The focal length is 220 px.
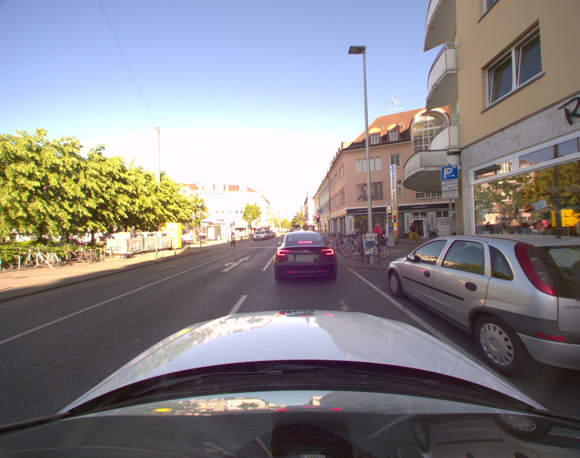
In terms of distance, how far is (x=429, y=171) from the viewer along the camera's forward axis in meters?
9.10

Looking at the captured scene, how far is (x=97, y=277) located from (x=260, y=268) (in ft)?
20.9

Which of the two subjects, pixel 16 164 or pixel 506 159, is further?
pixel 16 164

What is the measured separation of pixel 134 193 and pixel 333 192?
27.5 metres

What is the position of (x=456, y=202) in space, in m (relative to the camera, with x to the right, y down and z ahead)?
(8.07, -1.25, 10.77)

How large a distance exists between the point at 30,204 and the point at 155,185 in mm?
8073

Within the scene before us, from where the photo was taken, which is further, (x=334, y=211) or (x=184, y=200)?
(x=334, y=211)

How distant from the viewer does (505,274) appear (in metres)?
2.29

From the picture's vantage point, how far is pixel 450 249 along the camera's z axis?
10.3ft

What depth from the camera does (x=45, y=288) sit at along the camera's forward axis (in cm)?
674

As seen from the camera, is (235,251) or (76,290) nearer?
(76,290)

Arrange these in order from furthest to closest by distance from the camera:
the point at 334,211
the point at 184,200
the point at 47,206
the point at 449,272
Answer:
the point at 334,211 → the point at 184,200 → the point at 47,206 → the point at 449,272

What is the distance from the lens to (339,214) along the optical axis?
103 feet

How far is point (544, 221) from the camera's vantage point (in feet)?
19.2

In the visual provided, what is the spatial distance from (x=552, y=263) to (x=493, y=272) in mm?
466

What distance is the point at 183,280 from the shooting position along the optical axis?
22.5ft

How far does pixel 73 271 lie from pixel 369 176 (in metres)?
13.4

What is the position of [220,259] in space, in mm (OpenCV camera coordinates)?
(-4085, 1734, 12133)

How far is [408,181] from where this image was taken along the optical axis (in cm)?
1101

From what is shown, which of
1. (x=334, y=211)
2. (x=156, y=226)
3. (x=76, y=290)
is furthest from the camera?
(x=334, y=211)

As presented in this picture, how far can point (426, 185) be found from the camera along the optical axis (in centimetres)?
1232

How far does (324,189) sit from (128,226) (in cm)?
3571

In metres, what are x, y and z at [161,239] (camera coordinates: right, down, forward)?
(-10.70, 0.92, 17.48)
